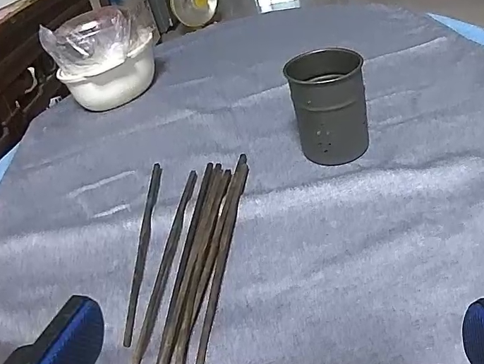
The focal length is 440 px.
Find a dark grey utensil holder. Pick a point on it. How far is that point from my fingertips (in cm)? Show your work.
Where the fingertips would meet: at (280, 292), depth ≈ 12.9 cm
Dark grey utensil holder: at (333, 83), depth ≈ 38.4 cm
Forward = object depth - fingertip depth = 38.4 - 12.9 = 25.5 cm
Right of the fingertips ≈ 4.9 cm
Down from the fingertips ≈ -11.7 cm
Total distance = √(forward² + right² + down²) = √(25.5² + 4.9² + (-11.7)²) = 28.5 cm
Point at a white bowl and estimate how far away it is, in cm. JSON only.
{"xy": [117, 85], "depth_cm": 64.9}
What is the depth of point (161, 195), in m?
0.462
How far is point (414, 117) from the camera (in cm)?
47.9
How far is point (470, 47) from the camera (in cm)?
56.3
